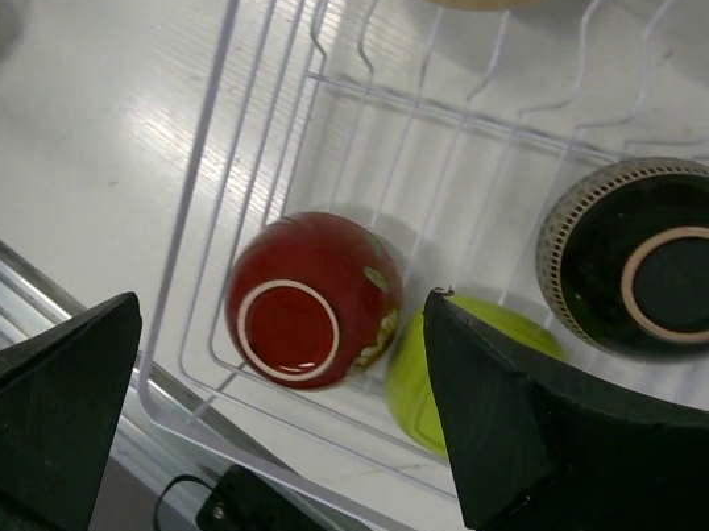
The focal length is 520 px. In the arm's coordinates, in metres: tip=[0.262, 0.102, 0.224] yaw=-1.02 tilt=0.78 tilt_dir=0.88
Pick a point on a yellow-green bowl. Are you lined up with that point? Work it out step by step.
Yellow-green bowl: pixel (411, 403)
Going straight down, the gripper lands at: (388, 225)
Offset right in the picture ≈ 0.024 m
Offset up in the picture ≈ -0.098 m
Picture right, in the arm's axes = (cos(yaw), sin(yaw)) = (cos(-1.02), sin(-1.02)) = (0.523, -0.852)
Picture up, in the arm's axes = (-sin(yaw), cos(yaw)) = (0.852, 0.523)
Move = offset right × picture right + offset up × picture up = 0.024 × (0.523, -0.852) + (-0.098) × (0.852, 0.523) = (-0.071, -0.072) m
New position = tip + move = (0.262, 0.102) + (-0.071, -0.072) = (0.191, 0.030) m
Length of the move = √((-0.071)² + (-0.072)²) = 0.101 m
Lined up (within 0.02 m)? 0.101 ≥ 0.02, so no
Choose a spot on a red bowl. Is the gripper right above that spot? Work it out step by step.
Red bowl: pixel (315, 297)
Going straight down, the gripper lands at: (388, 225)
Offset right in the picture ≈ -0.026 m
Offset up in the picture ≈ -0.031 m
Picture right, in the arm's axes = (cos(yaw), sin(yaw)) = (cos(-1.02), sin(-1.02)) = (0.523, -0.852)
Picture up, in the arm's axes = (-sin(yaw), cos(yaw)) = (0.852, 0.523)
Move = offset right × picture right + offset up × picture up = -0.026 × (0.523, -0.852) + (-0.031) × (0.852, 0.523) = (-0.040, 0.006) m
New position = tip + move = (0.262, 0.102) + (-0.040, 0.006) = (0.222, 0.108) m
Length of the move = √((-0.040)² + 0.006²) = 0.040 m
Lined up (within 0.02 m)? 0.040 ≥ 0.02, so no
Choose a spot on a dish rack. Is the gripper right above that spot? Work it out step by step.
Dish rack: pixel (435, 125)
Going straight down, the gripper lands at: (388, 225)
Offset right in the picture ≈ 0.028 m
Offset up in the picture ≈ 0.065 m
Picture right, in the arm's axes = (cos(yaw), sin(yaw)) = (cos(-1.02), sin(-1.02)) = (0.523, -0.852)
Picture up, in the arm's axes = (-sin(yaw), cos(yaw)) = (0.852, 0.523)
Move = offset right × picture right + offset up × picture up = 0.028 × (0.523, -0.852) + 0.065 × (0.852, 0.523) = (0.070, 0.010) m
New position = tip + move = (0.262, 0.102) + (0.070, 0.010) = (0.332, 0.112) m
Length of the move = √(0.070² + 0.010²) = 0.071 m
Lined up (within 0.02 m)? 0.071 ≥ 0.02, so no
